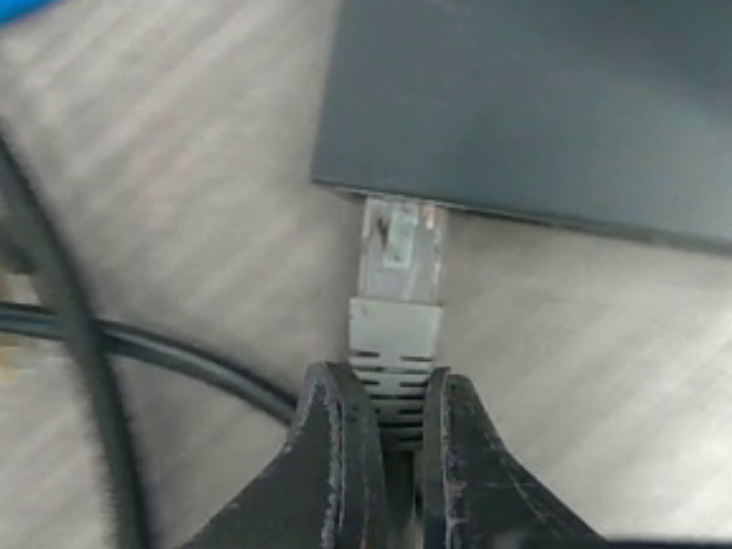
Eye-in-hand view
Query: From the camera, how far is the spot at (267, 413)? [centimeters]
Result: 15.8 cm
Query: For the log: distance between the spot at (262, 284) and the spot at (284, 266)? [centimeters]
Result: 0.5 cm
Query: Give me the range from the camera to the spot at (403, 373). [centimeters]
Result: 14.1 cm
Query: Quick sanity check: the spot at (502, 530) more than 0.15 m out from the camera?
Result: No
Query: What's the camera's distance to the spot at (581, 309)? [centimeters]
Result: 15.2 cm
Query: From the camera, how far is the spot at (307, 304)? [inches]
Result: 6.3 in
